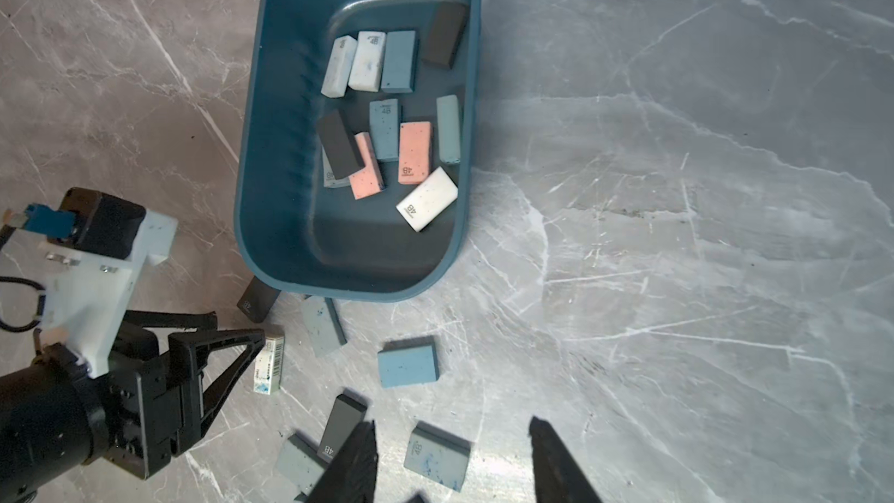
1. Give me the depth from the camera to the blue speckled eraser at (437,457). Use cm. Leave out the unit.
26.2
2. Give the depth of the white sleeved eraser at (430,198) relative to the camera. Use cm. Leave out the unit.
27.4
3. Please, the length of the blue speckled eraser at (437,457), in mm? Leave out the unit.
44
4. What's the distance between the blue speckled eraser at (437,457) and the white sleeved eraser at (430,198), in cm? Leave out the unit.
17.4
